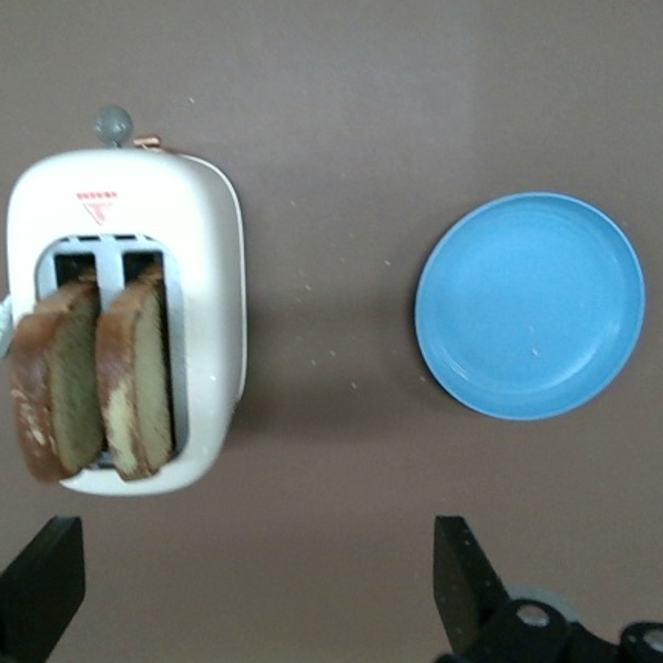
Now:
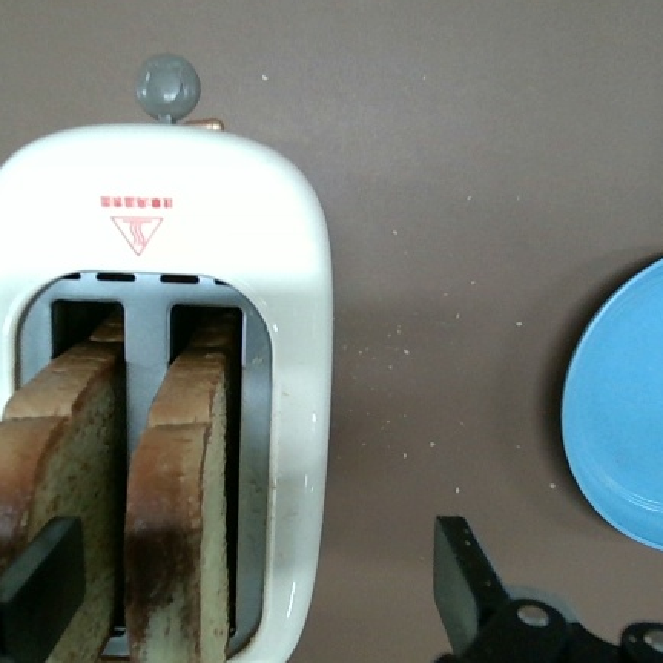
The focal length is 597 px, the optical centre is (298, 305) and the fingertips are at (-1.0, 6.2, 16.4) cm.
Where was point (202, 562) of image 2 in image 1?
[135, 373]
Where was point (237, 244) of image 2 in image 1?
[155, 215]
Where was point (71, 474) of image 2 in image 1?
[70, 344]
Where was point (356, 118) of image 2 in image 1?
[259, 125]
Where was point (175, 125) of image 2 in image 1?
[119, 147]
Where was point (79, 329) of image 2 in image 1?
[71, 272]
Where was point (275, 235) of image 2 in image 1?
[177, 209]
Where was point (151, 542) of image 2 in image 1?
[107, 359]
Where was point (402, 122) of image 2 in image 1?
[292, 124]
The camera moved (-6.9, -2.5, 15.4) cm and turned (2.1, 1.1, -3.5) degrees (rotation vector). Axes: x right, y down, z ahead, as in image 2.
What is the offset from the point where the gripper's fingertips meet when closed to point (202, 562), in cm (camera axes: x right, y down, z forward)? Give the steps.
Same point in image 1: (135, 373)
Lens distortion: small
Corrected for the turn = (135, 373) rotated by (-2.1, -1.1, 3.5) degrees = (117, 385)
Parallax in y = 385 − 562 = -177 px
Pixels from centre = 385 − 305 = 80 px
Depth = (focal length × move down − pixels from centre × move ahead) / parallax = (597 × (-2.5) − 80 × 15.4) / (-177) = (-1492.5 − 1232) / (-177) = -2724.5 / (-177) = 15.4 cm
Right of the camera = (x − centre x) × depth / focal length = (202 − 298) × 15.4 / 597 = -2.5 cm
Down from the camera = (y − centre y) × depth / focal length = (562 − 305) × 15.4 / 597 = 6.6 cm
From the fingertips = (right, down, depth) − fingertips = (-2.5, 6.6, 15.4) − (-1.0, 6.2, 16.4) = (-1.5, 0.4, -1.0) cm
Between the fingers? yes
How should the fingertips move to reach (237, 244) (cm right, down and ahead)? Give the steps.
Same point in image 1: (155, 215)
Lens distortion: small
Corrected for the turn = (155, 215) rotated by (-2.1, -1.1, 3.5) degrees = (149, 228)
Parallax in x = 149 − 237 = -88 px
Pixels from centre = 149 − 298 = -149 px
Depth = (focal length × move right − pixels from centre × move ahead) / parallax = (597 × (-6.9) − (-149) × 15.4) / (-88) = (-4119.3 − (-2294.6)) / (-88) = -1824.7 / (-88) = 20.7 cm
Right of the camera = (x − centre x) × depth / focal length = (237 − 298) × 20.7 / 597 = -2.1 cm
Down from the camera = (y − centre y) × depth / focal length = (244 − 305) × 20.7 / 597 = -2.1 cm
From the fingertips = (right, down, depth) − fingertips = (-2.1, -2.1, 20.7) − (-1.0, 6.2, 16.4) = (-1.1, -8.3, 4.3) cm
Between the fingers? no
